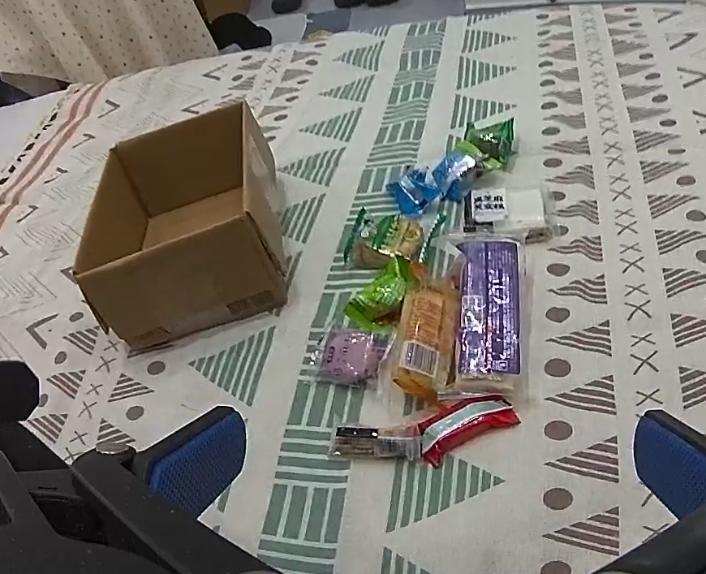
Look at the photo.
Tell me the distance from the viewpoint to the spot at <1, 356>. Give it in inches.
21.6 inches
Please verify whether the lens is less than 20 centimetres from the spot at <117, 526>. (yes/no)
yes
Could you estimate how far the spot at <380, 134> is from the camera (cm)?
63.3 centimetres
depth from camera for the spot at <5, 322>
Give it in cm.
58.0 centimetres
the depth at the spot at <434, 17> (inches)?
70.1 inches
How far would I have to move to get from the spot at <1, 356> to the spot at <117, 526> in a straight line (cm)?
58.1 centimetres
